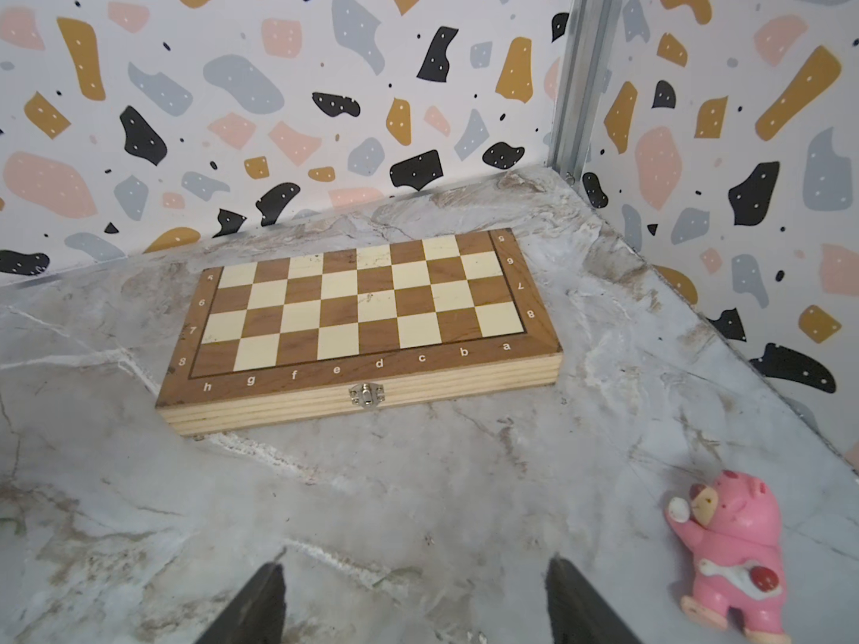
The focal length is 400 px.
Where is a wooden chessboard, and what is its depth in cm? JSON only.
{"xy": [422, 318], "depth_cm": 25.8}
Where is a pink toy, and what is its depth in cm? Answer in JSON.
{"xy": [731, 533], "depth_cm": 17.3}
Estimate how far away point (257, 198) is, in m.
0.41
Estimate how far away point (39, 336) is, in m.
0.32
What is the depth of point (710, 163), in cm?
31.0
